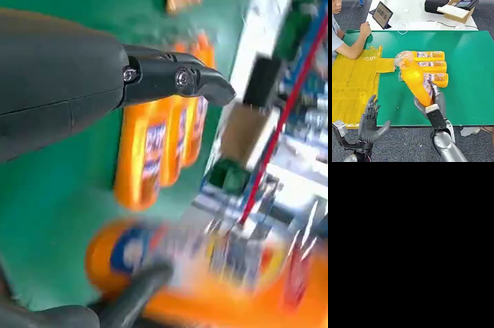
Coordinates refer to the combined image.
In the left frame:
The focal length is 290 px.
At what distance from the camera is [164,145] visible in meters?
0.53

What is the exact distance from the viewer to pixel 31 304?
418 mm

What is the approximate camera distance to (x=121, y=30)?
14.60 inches

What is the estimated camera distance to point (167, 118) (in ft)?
1.64

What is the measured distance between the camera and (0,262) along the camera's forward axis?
32.8 centimetres

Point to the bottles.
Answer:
(158, 151)

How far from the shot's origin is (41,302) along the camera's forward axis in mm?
444

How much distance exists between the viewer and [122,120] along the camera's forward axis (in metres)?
0.45
